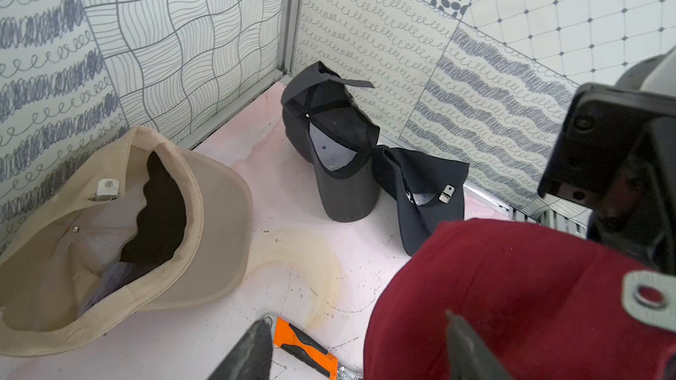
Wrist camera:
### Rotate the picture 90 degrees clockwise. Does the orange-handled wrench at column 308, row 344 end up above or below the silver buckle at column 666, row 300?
Above.

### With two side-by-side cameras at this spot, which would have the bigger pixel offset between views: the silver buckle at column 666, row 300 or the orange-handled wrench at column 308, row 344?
The silver buckle.

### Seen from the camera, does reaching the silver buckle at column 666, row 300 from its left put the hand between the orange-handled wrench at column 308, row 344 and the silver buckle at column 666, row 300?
Yes.

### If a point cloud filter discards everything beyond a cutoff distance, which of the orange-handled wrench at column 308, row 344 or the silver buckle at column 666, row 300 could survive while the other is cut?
The silver buckle.

